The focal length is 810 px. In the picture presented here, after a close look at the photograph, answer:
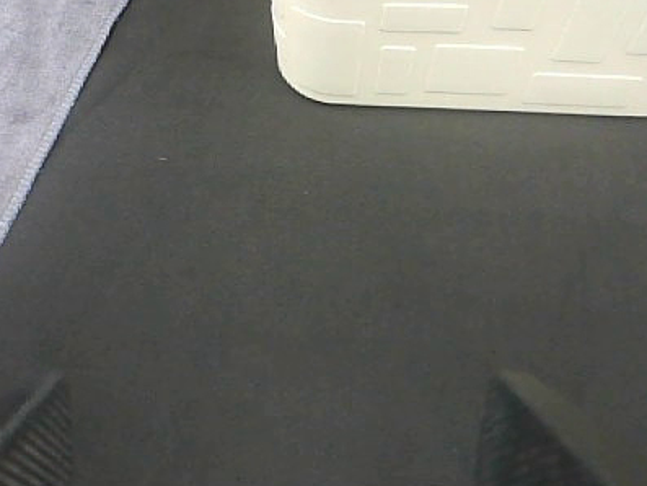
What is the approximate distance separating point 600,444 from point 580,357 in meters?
0.27

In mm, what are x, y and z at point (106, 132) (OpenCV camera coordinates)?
(-110, -56, 405)

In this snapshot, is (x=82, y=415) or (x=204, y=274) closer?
(x=82, y=415)

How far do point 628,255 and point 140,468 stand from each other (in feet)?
0.77

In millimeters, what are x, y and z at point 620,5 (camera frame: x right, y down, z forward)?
(126, -101, 355)

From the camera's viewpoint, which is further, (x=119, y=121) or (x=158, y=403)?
(x=119, y=121)

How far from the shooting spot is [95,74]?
1.395 feet

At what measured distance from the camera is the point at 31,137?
1.315 feet

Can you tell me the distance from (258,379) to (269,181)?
10.1 cm

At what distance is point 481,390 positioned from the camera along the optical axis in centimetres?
34.5

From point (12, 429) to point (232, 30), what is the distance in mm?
377

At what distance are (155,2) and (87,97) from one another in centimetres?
7.7

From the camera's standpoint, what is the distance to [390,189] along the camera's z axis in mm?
396

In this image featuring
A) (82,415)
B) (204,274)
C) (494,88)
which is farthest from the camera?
(494,88)

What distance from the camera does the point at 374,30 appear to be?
1.220 ft

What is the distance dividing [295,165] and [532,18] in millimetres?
127

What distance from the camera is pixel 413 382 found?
0.34 m

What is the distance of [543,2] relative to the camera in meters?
0.35

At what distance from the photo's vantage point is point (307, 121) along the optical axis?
0.41 m

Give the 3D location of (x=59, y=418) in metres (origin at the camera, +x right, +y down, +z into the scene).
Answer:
(-0.037, 0.025, 0.113)

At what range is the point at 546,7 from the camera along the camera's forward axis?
0.36 metres

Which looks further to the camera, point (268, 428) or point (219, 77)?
point (219, 77)

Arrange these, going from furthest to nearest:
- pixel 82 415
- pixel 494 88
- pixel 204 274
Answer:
1. pixel 494 88
2. pixel 204 274
3. pixel 82 415
